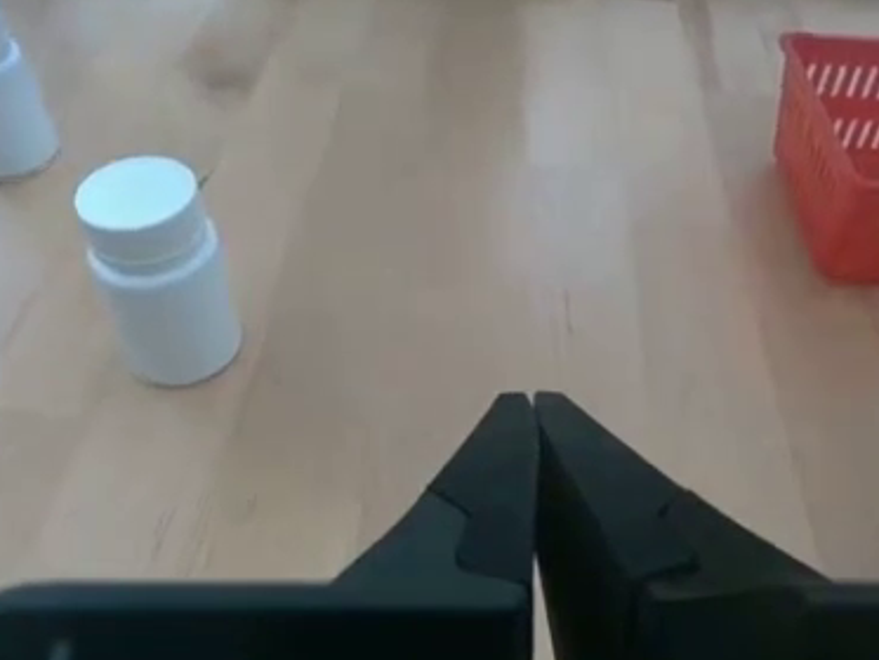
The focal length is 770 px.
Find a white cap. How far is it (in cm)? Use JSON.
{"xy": [142, 218], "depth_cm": 22.4}
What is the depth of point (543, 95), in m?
0.41
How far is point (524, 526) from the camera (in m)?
0.07
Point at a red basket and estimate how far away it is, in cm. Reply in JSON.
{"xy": [875, 95], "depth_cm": 36.0}
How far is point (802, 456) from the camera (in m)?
0.26
